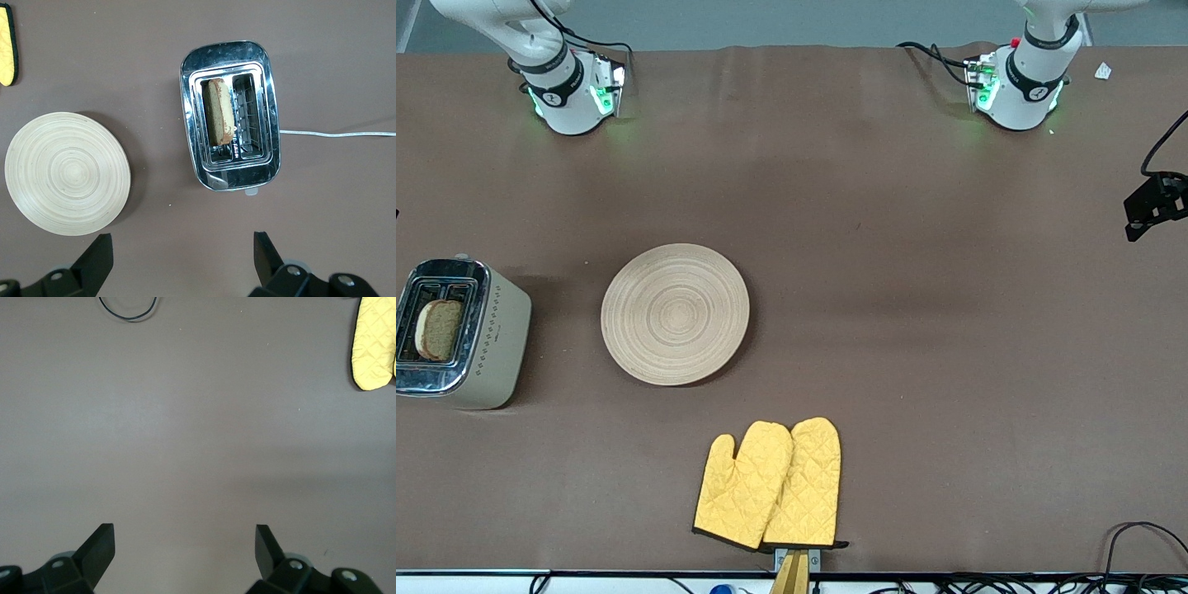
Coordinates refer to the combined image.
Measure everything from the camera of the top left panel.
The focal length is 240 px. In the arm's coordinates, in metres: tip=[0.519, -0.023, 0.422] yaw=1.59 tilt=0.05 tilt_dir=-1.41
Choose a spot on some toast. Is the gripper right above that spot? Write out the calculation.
Toast: at (219, 110)
Going straight down, the gripper lands at: (198, 166)
Offset right in the image: about 0.034 m
Offset up in the image: about 0.091 m
Image right, in the arm's axes = (cos(yaw), sin(yaw)) = (cos(1.59), sin(1.59)) = (-0.019, 1.000)
Image up, in the arm's axes = (-sin(yaw), cos(yaw)) = (-1.000, -0.019)
Move = offset right * image right + offset up * image up = 0.034 * (-0.019, 1.000) + 0.091 * (-1.000, -0.019) = (-0.092, 0.032) m
Goal = tip + move = (0.519, -0.023) + (-0.092, 0.032) = (0.427, 0.009) m
Length of the move = sqrt((-0.092)^2 + 0.032^2) = 0.097 m
Lined up (within 0.02 m)? 0.097 >= 0.02, so no
